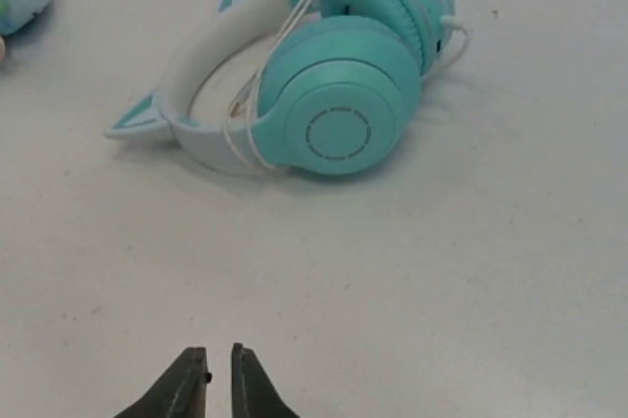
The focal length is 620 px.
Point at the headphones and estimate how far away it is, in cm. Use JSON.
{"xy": [331, 99], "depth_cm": 30.5}
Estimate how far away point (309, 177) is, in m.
0.365
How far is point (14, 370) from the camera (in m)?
0.333
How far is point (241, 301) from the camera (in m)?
0.324
